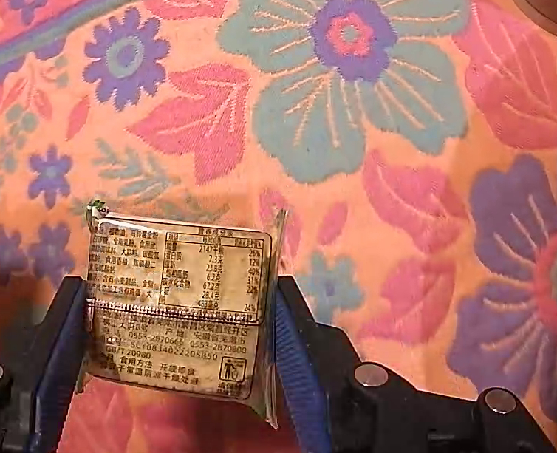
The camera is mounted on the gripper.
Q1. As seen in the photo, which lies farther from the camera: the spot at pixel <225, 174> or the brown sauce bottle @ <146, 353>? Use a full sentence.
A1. I can't spot any brown sauce bottle.

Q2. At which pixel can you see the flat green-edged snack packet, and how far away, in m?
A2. <180, 306>, 0.111 m

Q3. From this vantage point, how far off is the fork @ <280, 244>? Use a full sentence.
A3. I don't see any fork in this image.

